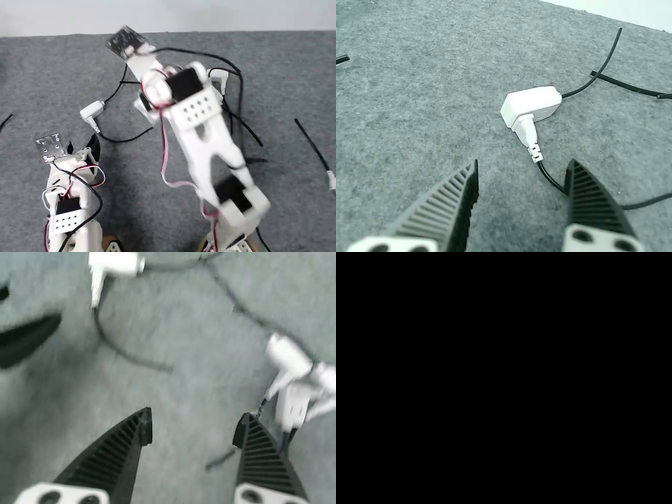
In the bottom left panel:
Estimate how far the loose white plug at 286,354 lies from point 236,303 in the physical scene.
3.4 in
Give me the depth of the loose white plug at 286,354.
10.5 in
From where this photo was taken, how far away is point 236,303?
11.6 in
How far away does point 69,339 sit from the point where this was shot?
11.0 in
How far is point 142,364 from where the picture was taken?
11.2 in
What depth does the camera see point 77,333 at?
11.0 in
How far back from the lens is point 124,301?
11.2 in
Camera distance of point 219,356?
11.6 in
